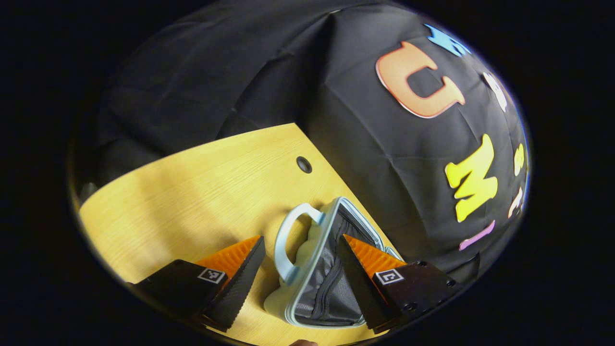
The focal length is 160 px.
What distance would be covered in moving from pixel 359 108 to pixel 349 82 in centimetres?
9.3

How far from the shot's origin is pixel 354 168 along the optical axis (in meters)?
0.470

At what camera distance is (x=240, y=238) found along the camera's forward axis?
15.7 cm

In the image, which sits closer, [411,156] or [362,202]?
[411,156]

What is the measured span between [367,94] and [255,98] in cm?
35.7

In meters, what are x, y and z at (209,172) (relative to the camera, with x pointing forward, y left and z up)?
(0.172, 0.129, 0.004)

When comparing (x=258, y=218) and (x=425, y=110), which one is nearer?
(x=258, y=218)

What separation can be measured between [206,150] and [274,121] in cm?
35.1

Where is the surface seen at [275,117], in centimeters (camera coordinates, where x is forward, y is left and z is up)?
(48.2, 10.7, 22.1)

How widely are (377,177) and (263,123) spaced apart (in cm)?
44.5

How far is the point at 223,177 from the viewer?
0.612 ft

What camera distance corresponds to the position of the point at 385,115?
35.9 cm

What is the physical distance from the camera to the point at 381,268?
0.241 ft

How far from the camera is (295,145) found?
389mm

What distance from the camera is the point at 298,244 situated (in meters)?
0.210

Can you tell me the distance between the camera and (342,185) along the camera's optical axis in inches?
18.47

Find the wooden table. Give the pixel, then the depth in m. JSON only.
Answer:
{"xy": [191, 191], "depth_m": 0.140}

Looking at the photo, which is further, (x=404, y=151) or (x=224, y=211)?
(x=404, y=151)
